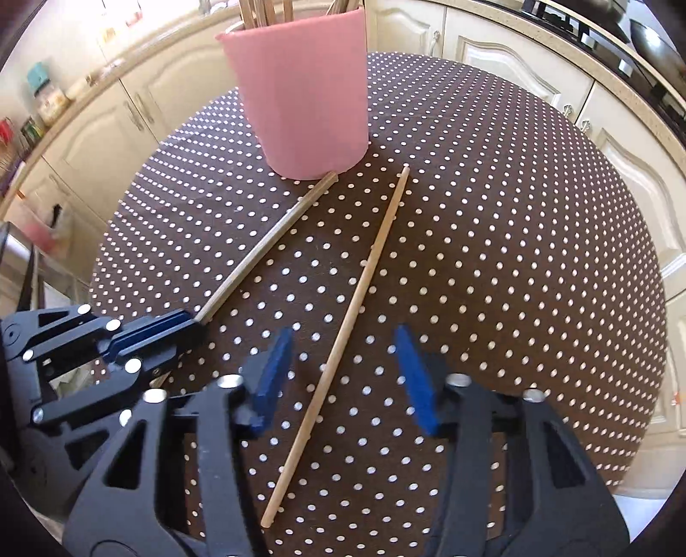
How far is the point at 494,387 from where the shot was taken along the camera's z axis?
105mm

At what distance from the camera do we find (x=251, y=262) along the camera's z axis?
0.141 m

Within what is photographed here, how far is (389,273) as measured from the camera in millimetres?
135

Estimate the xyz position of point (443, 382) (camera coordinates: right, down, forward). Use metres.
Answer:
(0.032, 0.038, 0.075)

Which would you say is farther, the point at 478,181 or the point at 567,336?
the point at 478,181

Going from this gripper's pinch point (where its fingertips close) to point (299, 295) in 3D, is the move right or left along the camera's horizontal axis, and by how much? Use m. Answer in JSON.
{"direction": "left", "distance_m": 0.025}

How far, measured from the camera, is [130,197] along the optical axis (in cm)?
18.8

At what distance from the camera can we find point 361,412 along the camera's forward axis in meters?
0.107

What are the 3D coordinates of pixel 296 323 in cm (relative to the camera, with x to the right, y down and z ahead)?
(-2.5, 3.0, 12.9)

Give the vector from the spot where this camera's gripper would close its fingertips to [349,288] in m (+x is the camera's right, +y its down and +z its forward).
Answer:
(0.001, -0.024, 0.004)

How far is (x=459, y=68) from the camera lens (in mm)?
247

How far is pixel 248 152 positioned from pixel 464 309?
0.626 feet

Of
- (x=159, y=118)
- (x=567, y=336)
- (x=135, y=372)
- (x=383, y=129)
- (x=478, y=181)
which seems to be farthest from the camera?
(x=159, y=118)

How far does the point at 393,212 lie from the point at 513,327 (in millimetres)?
94

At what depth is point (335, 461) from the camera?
97 millimetres

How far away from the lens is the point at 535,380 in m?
0.103

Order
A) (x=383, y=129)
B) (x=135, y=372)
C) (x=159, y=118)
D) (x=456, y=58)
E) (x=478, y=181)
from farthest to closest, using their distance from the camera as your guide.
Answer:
(x=159, y=118)
(x=456, y=58)
(x=383, y=129)
(x=478, y=181)
(x=135, y=372)

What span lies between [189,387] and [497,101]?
0.362 m

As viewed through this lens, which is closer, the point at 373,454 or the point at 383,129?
the point at 373,454

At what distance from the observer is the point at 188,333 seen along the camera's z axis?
0.118m

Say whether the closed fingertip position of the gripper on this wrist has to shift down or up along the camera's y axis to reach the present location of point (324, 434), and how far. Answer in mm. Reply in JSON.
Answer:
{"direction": "down", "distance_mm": 42}

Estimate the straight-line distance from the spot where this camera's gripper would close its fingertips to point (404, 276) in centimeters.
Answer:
4.3

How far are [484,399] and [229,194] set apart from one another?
0.612 feet

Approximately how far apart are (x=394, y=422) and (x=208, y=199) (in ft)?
0.605

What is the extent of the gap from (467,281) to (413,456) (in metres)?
0.094

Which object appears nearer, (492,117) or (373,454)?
(373,454)

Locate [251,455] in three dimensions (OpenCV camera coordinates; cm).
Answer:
(-4.7, 9.5, 9.9)
